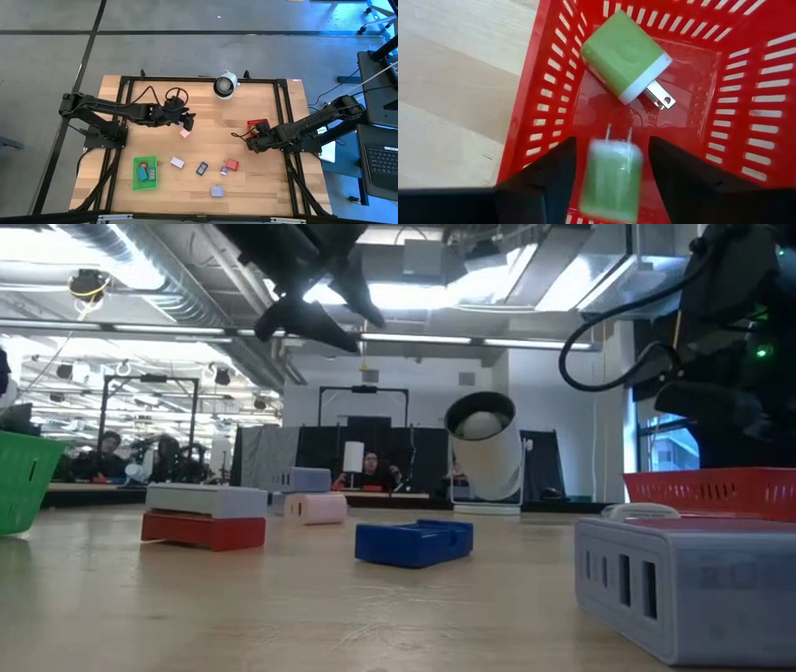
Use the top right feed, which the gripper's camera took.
Prompt: The red bin at (553, 93), left or right of the fingertips, and how much, in inches?
Response: Left: 1.3 in.

Prompt: From the wrist camera's point of view, how high or low is the red bin at (553, 93) relative to the gripper's aim, in inches?
Response: Up: 1.1 in.

